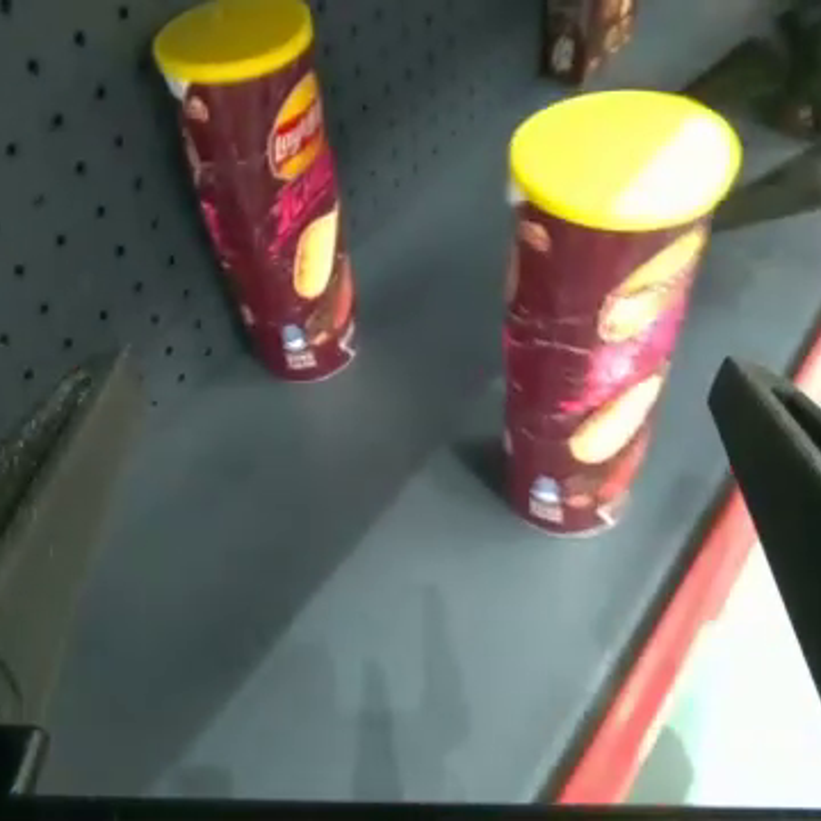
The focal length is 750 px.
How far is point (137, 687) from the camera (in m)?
0.36
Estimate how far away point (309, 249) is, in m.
0.39
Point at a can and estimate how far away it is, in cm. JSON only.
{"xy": [231, 49], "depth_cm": 31.2}
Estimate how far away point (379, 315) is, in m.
0.49
